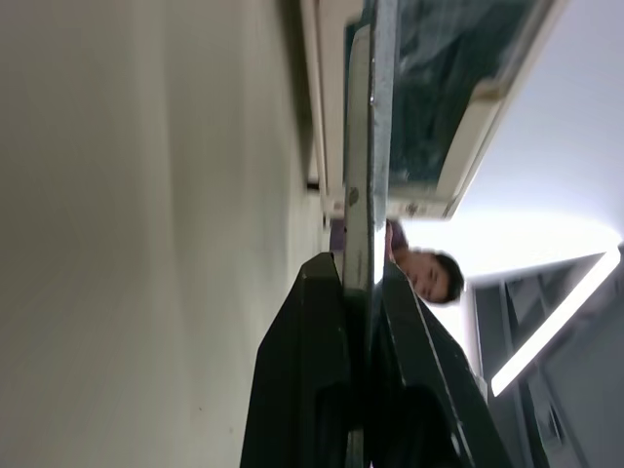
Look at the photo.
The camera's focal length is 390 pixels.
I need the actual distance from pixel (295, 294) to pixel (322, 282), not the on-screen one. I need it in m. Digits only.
0.005
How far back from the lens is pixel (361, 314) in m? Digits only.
0.066
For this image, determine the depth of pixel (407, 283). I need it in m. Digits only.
0.071
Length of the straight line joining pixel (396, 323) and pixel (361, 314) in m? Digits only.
0.007
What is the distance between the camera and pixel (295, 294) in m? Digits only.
0.070
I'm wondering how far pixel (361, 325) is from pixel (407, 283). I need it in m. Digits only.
0.012
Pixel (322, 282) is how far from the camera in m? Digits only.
0.070
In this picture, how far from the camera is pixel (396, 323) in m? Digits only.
0.062
